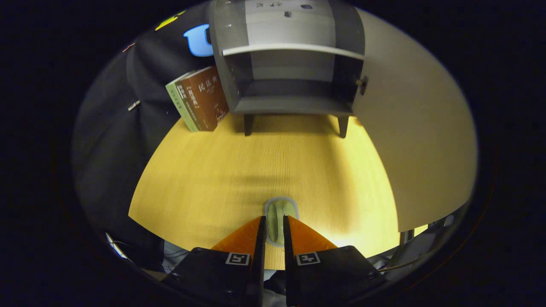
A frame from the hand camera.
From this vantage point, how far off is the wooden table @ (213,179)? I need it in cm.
28.7 cm
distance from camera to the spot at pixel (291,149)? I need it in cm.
32.3 cm
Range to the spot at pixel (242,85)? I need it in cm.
32.7 cm
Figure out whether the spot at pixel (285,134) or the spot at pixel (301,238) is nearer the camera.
the spot at pixel (301,238)
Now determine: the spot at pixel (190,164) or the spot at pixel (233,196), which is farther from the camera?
the spot at pixel (190,164)
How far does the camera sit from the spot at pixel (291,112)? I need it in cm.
28.3 cm
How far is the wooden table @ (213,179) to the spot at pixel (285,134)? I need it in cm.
21.4 cm
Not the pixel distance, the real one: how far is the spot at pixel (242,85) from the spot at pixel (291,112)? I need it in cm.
18.1 cm
